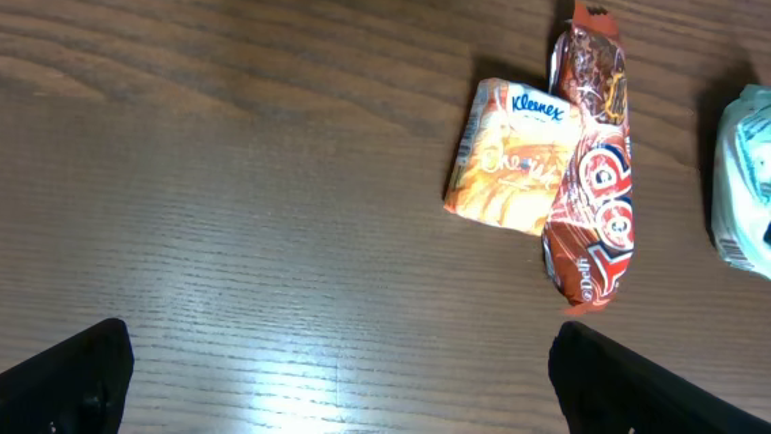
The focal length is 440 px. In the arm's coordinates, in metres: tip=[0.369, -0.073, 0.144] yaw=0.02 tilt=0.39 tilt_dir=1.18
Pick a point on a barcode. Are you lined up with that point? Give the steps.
Barcode: pixel (730, 251)
Spot straight below the gripper: (293, 222)
Gap right in the picture ≈ 0.267 m
Gap up in the picture ≈ -0.019 m
Picture right, in the arm's axes = (cos(yaw), sin(yaw)) = (cos(0.02), sin(0.02)) = (1.000, 0.020)
Picture up, in the arm's axes = (-sin(yaw), cos(yaw)) = (-0.020, 1.000)
Move = gap right × picture right + gap up × picture up = 0.267 × (1.000, 0.020) + (-0.019) × (-0.020, 1.000) = (0.267, -0.014) m
Goal = tip + move = (0.369, -0.073) + (0.267, -0.014) = (0.636, -0.087) m
Length of the move = √(0.267² + (-0.014)²) = 0.267 m
Lined up (within 0.02 m)? 0.267 ≥ 0.02, so no
